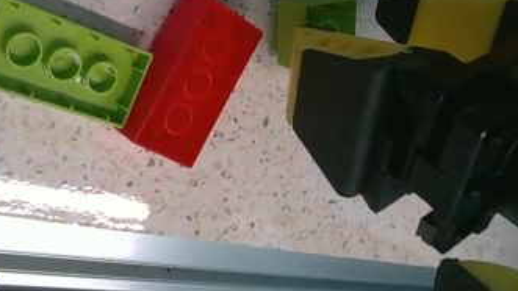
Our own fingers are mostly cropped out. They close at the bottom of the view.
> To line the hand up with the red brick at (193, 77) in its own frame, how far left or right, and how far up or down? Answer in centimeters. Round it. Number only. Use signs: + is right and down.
(-1, 4)
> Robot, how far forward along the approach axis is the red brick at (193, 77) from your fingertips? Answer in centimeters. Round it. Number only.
14
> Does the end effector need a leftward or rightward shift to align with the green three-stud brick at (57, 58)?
left
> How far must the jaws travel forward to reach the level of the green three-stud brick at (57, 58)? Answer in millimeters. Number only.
130
